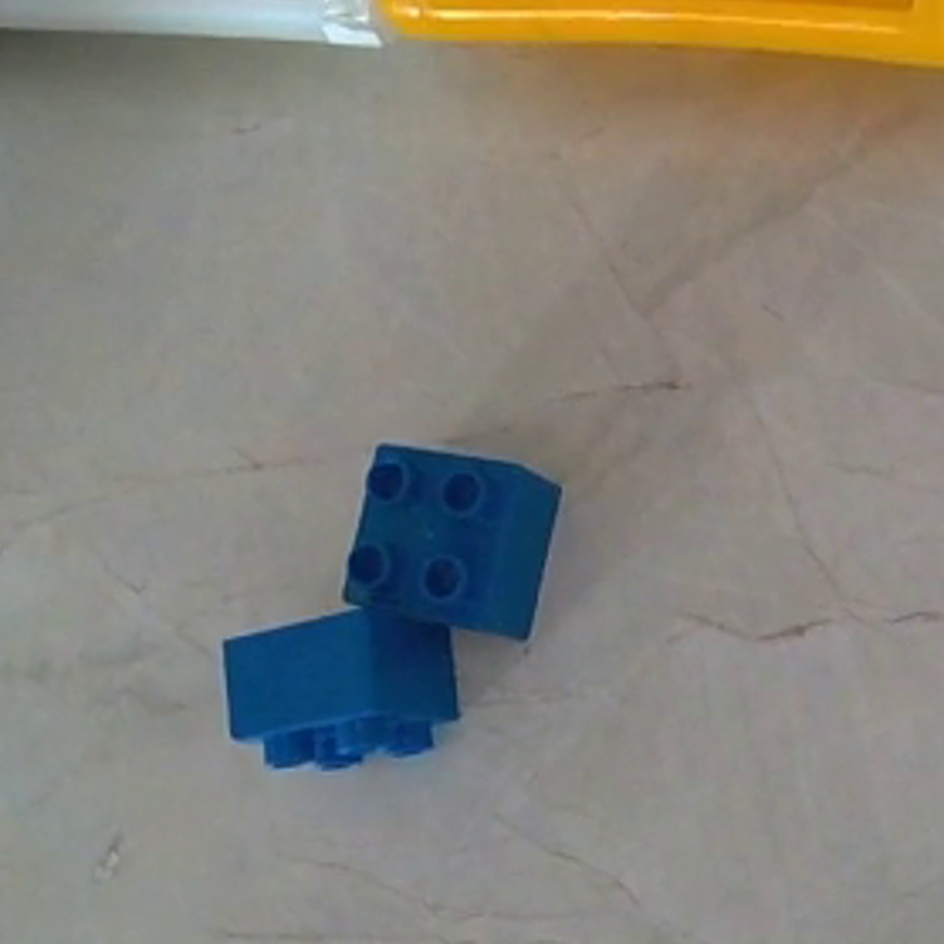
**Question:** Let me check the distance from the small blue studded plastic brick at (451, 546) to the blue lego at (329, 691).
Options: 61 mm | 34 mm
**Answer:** 34 mm

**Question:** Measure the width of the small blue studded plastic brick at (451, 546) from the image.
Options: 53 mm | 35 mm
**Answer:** 35 mm

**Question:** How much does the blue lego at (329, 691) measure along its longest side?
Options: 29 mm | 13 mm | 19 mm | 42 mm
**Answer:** 42 mm

